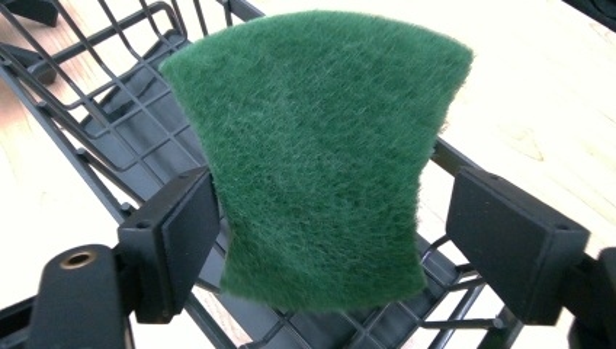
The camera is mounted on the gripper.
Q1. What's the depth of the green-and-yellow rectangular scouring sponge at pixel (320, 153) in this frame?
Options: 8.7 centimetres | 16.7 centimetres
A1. 8.7 centimetres

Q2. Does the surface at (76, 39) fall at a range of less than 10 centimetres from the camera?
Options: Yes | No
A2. No

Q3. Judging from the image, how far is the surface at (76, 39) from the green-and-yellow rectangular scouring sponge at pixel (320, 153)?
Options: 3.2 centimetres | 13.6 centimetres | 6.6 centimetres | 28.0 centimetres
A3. 28.0 centimetres

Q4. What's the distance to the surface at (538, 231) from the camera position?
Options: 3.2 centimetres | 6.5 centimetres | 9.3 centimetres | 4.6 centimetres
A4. 6.5 centimetres

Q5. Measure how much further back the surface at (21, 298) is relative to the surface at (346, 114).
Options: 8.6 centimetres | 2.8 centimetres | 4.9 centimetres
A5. 8.6 centimetres

